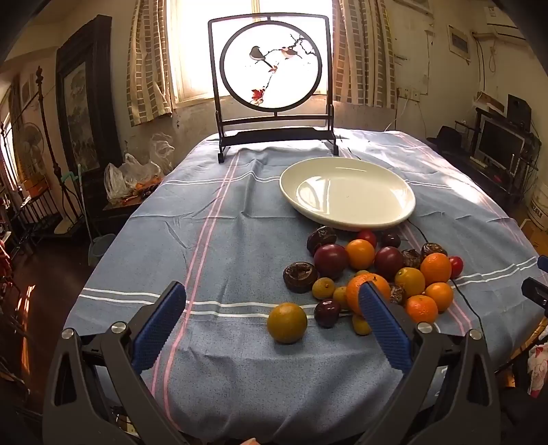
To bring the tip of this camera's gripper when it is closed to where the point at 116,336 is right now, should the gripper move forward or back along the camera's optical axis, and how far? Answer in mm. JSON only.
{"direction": "back", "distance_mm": 74}

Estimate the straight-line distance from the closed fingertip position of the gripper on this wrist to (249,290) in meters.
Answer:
0.115

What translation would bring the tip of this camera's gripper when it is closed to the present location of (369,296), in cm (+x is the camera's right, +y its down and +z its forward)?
(5.1, 0.2, -3.4)

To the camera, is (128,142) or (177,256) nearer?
(177,256)

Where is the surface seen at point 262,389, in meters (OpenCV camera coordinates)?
(-0.007, 0.134, 0.132)

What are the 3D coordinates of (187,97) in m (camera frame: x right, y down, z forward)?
(-0.578, -0.878, 1.170)

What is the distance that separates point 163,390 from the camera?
0.128m

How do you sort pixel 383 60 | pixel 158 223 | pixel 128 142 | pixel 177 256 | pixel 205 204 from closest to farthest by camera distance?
pixel 177 256 → pixel 158 223 → pixel 205 204 → pixel 383 60 → pixel 128 142

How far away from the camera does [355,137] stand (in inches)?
28.67

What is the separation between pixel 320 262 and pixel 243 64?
566mm

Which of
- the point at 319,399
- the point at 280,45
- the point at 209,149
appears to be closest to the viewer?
the point at 319,399

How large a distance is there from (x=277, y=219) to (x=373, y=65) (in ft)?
3.833

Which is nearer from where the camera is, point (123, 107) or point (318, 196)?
point (318, 196)

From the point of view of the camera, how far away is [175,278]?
25.1 cm

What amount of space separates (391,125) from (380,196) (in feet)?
3.797

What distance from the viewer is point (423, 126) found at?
3.649ft

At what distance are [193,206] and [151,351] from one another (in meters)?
0.346

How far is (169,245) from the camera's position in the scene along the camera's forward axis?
0.299m

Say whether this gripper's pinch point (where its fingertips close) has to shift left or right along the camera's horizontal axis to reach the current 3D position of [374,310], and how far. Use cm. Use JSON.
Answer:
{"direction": "right", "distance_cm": 5.0}

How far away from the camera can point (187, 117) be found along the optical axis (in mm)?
1193

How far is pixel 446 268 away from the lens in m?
0.187

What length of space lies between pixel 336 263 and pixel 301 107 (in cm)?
122.5

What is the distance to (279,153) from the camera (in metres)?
0.588

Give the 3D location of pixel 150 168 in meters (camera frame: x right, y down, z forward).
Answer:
(-0.740, -0.343, 1.107)

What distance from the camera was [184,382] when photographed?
13.7 cm

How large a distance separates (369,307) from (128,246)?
13.93 inches

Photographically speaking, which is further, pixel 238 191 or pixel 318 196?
pixel 238 191
